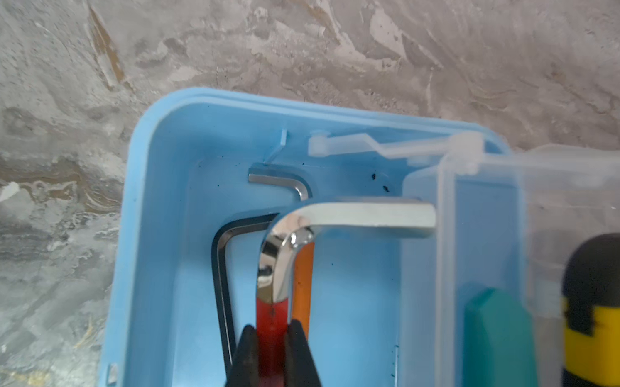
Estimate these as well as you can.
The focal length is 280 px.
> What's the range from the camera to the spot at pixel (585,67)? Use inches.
9.7 inches
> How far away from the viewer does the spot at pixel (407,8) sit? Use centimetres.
20.7 centimetres
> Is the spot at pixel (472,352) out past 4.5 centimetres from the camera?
yes
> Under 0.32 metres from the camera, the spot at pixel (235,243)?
yes
